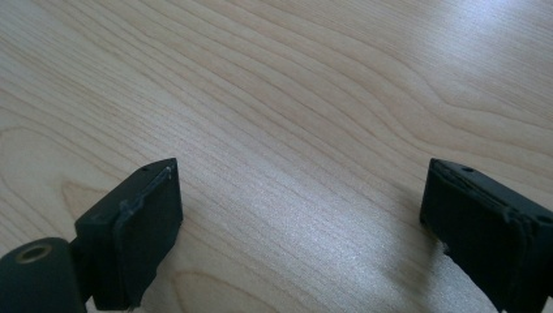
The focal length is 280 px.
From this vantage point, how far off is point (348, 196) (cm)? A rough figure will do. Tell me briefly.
10 centimetres, roughly.
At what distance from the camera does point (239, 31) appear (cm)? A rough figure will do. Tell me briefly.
About 15 centimetres from the camera.
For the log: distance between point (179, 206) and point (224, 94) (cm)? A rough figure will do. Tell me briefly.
6 centimetres
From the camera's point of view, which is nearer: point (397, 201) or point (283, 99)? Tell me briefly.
Point (397, 201).
